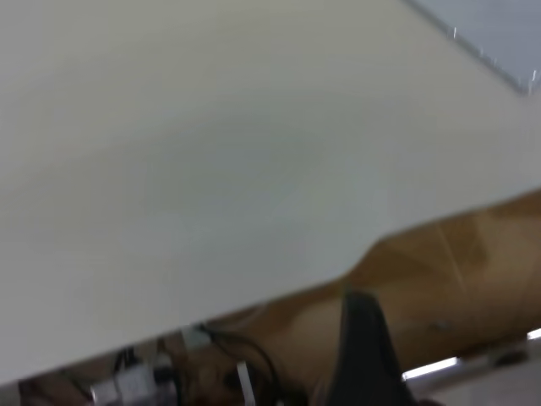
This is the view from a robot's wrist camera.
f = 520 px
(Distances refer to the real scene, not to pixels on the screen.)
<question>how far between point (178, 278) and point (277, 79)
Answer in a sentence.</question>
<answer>distance from point (178, 278) to point (277, 79) is roughly 20.2 centimetres</answer>
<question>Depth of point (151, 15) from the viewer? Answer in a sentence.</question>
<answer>Point (151, 15) lies at roughly 49.6 centimetres from the camera.</answer>
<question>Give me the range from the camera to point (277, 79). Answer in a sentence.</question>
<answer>The estimated depth of point (277, 79) from the camera is 48.0 centimetres.</answer>
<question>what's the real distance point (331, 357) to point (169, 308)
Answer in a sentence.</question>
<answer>Between point (331, 357) and point (169, 308), the distance is 87.6 centimetres.</answer>
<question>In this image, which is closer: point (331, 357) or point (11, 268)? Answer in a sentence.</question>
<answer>Looking at point (331, 357) and point (11, 268), the camera sits closer to point (11, 268).</answer>
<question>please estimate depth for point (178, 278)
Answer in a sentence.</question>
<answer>The z-distance from the camera to point (178, 278) is 43.8 centimetres.</answer>
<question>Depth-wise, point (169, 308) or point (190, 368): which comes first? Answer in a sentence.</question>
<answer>Comparing how far point (169, 308) and point (190, 368) are from the camera, the nearer is point (169, 308).</answer>
